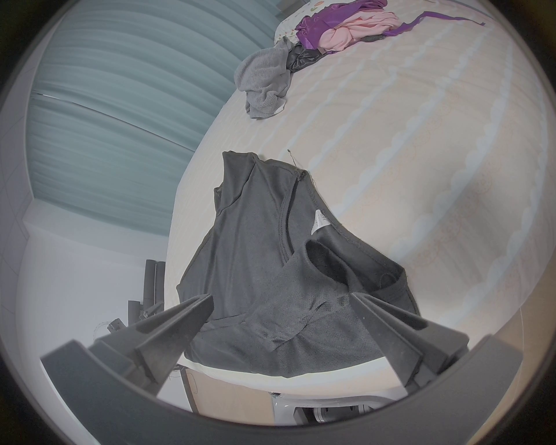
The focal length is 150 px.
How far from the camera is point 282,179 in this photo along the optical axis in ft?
0.737

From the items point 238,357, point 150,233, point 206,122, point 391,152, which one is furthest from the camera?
point 150,233

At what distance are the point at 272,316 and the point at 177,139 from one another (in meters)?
1.752

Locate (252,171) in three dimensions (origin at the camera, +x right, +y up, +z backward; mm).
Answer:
(-48, 100, -282)

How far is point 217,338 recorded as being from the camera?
252 mm

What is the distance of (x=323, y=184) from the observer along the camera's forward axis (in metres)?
0.183

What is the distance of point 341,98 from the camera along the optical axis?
187 mm

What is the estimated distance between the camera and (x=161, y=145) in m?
1.199

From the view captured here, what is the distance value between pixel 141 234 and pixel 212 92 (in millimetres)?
2323

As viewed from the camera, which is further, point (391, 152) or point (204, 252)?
point (204, 252)

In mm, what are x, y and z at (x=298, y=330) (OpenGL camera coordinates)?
(23, -119, -141)

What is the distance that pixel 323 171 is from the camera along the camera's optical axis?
0.186 m

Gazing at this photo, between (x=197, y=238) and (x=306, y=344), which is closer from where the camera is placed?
(x=306, y=344)

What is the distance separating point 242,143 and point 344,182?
337mm

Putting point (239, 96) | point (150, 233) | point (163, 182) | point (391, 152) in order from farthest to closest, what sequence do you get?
point (150, 233), point (163, 182), point (239, 96), point (391, 152)

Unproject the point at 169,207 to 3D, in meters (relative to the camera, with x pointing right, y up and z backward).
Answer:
(-1.558, 0.206, -1.879)

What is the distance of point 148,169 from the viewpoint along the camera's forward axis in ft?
4.384

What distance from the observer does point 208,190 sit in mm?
498

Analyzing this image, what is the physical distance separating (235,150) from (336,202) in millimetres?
363

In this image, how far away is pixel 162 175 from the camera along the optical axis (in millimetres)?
1463

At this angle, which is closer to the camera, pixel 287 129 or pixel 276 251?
pixel 276 251

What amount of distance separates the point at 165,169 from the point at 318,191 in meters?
1.910
